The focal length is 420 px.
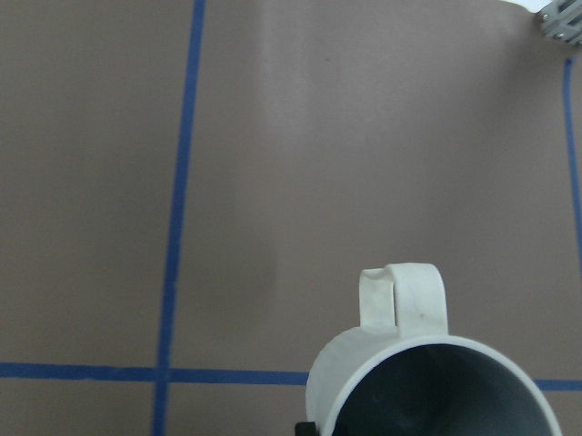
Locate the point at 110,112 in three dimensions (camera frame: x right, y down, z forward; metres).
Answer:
(-0.143, -0.085, 0.333)

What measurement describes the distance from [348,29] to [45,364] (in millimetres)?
377

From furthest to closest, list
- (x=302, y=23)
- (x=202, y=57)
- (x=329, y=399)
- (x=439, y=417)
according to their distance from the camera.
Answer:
(x=302, y=23) > (x=202, y=57) > (x=439, y=417) > (x=329, y=399)

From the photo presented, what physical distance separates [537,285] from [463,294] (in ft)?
0.274

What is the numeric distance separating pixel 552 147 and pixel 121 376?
0.456 metres

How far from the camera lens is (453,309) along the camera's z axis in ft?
1.228

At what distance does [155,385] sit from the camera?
0.304 m

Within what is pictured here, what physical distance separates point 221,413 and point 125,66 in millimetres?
282

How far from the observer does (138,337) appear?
0.307 metres

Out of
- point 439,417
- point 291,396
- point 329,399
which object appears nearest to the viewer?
point 329,399

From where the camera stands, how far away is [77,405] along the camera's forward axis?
11.40 inches

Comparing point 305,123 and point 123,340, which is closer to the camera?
point 123,340

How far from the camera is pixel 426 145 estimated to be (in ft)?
1.314

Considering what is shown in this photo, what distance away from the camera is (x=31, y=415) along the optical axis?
0.924 ft

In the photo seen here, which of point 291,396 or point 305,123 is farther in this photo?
point 305,123

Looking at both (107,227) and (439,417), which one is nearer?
(439,417)

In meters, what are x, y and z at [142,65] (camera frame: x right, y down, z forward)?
(-0.122, -0.127, 0.346)

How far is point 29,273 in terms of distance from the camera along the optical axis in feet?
0.977

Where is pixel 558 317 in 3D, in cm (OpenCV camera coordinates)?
(25.4, 9.2, 40.1)

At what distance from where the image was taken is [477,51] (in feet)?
1.436

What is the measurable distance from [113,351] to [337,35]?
13.09 inches

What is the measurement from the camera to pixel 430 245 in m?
0.381
